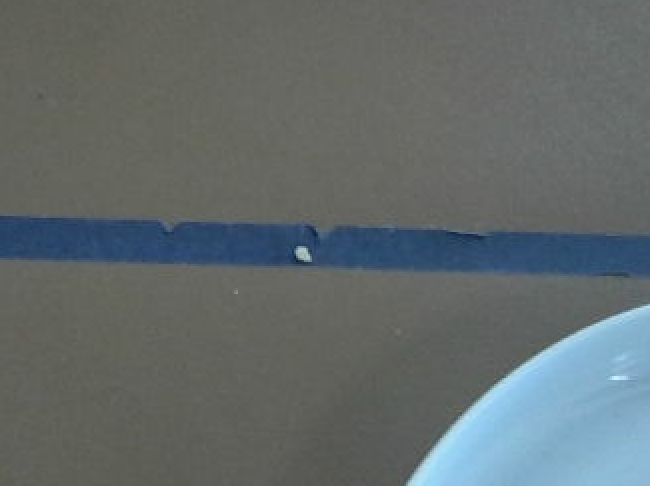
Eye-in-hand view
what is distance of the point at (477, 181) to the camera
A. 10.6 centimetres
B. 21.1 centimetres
B. 21.1 centimetres
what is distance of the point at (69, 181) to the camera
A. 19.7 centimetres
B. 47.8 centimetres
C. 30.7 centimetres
A. 19.7 centimetres
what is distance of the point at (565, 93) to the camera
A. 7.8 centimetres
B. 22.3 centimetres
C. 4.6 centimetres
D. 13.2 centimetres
B. 22.3 centimetres
